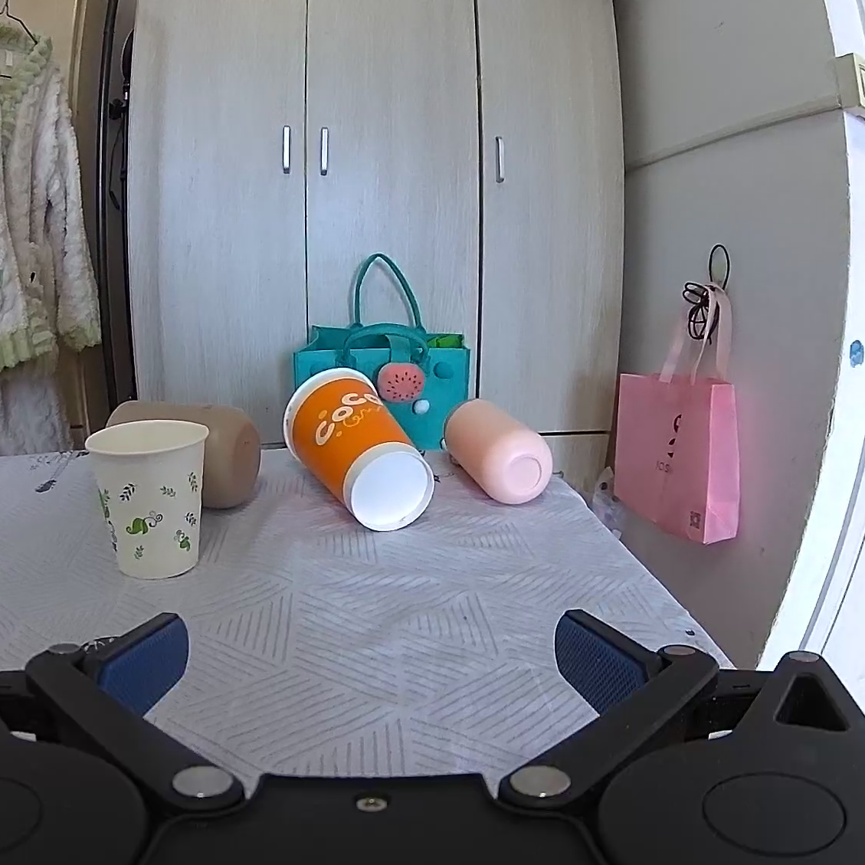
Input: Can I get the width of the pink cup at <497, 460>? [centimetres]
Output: Just about 5.6 cm.
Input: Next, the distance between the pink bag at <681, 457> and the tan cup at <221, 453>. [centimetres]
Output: Close to 79.3 cm.
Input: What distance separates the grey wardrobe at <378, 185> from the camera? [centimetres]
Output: It's roughly 99.2 cm from the lens.
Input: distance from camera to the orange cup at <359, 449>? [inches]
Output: The depth is 14.5 in.
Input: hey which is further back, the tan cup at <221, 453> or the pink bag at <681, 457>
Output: Farther: the pink bag
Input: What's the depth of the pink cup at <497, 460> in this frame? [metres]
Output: It's roughly 0.404 m from the lens.
